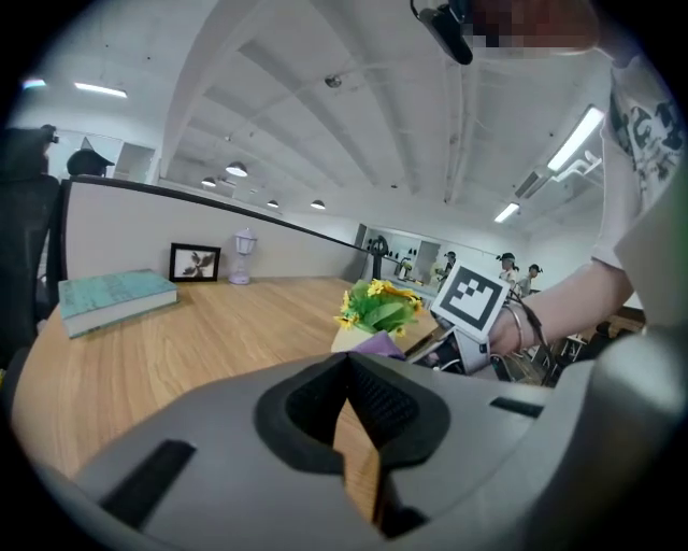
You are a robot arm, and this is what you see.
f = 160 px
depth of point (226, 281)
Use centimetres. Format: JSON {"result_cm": 48}
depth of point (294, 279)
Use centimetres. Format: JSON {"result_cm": 77}
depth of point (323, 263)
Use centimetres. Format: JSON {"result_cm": 100}
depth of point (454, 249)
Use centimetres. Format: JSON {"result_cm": 473}
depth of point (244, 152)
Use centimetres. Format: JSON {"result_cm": 360}
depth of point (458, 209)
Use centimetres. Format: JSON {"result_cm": 440}
